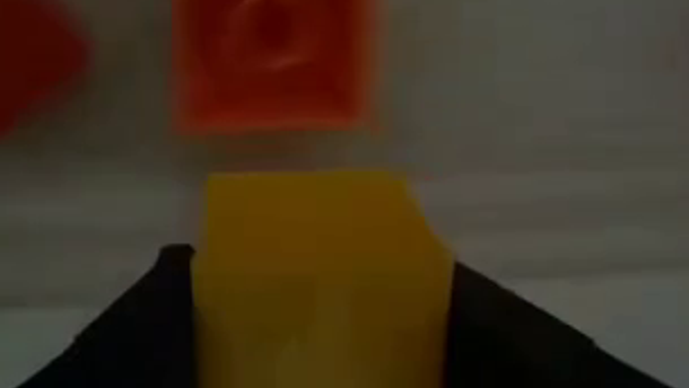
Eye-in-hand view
The estimated depth of the spot at pixel (238, 21) from the camera is 11.8 centimetres.
The estimated depth of the spot at pixel (416, 107) from the camera is 15.4 centimetres.
The estimated depth of the spot at pixel (635, 7) from the camera is 15.9 centimetres.
The estimated depth of the spot at pixel (674, 30) from the camera is 16.2 centimetres.
